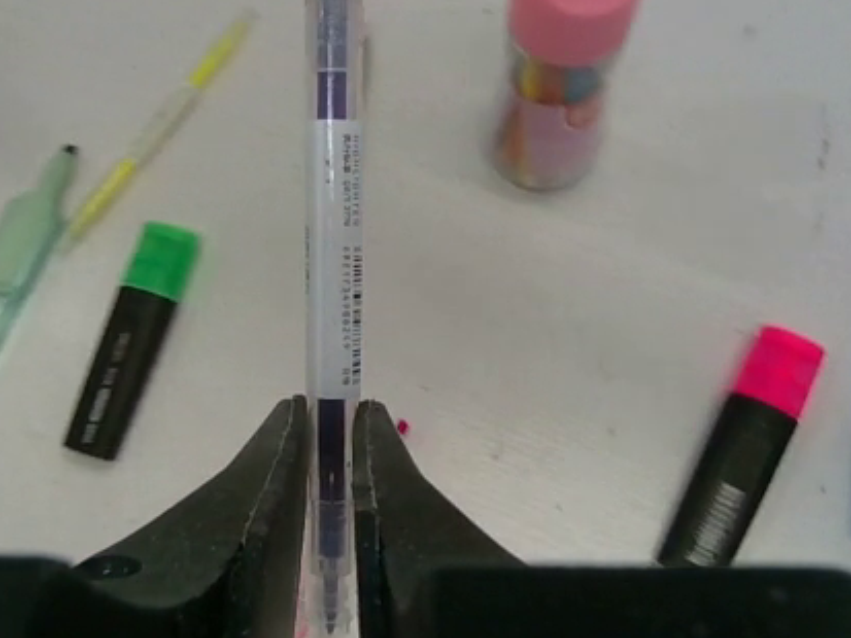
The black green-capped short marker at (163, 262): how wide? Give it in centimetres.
2.6 cm
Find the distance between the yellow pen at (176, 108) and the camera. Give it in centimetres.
39.2 cm
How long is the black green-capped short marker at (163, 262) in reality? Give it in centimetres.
10.5 cm
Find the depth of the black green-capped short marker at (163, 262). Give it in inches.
13.9 in
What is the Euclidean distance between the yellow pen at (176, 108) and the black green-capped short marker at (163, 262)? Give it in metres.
0.088 m
